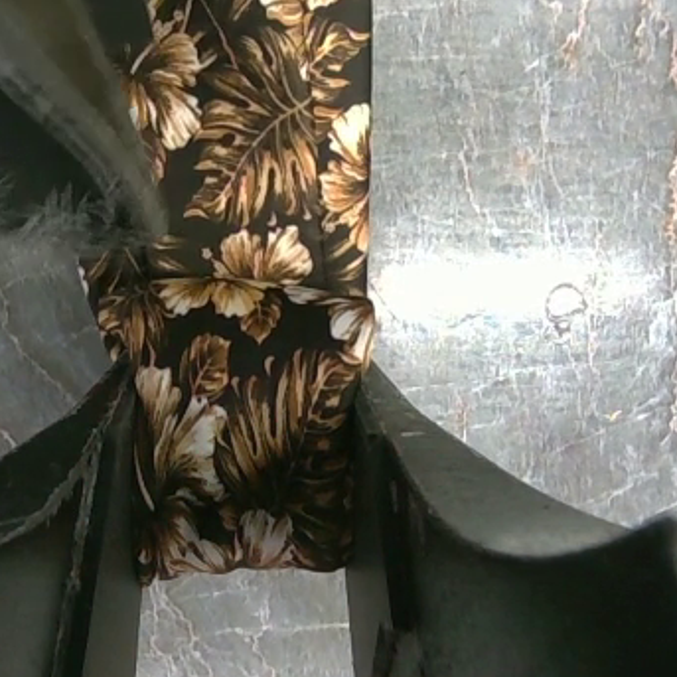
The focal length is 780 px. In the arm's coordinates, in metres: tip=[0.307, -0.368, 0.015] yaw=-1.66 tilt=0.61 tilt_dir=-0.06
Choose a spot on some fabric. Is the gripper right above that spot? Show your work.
Fabric: at (239, 318)
Spot straight below the gripper: (249, 364)
Offset right in the image ≈ 0.000 m
Offset up in the image ≈ 0.015 m
Image right, in the arm's axes = (cos(yaw), sin(yaw)) = (cos(-1.66), sin(-1.66)) = (-0.089, -0.996)
Image up, in the arm's axes = (-sin(yaw), cos(yaw)) = (0.996, -0.089)
Move = offset right · image right + offset up · image up = 0.000 · (-0.089, -0.996) + 0.015 · (0.996, -0.089) = (0.015, -0.001) m
New position = tip + move = (0.307, -0.368) + (0.015, -0.001) = (0.322, -0.369) m
Length of the move = √(0.015² + (-0.001)²) = 0.015 m
Lined up (within 0.02 m)? 0.015 < 0.02, so yes
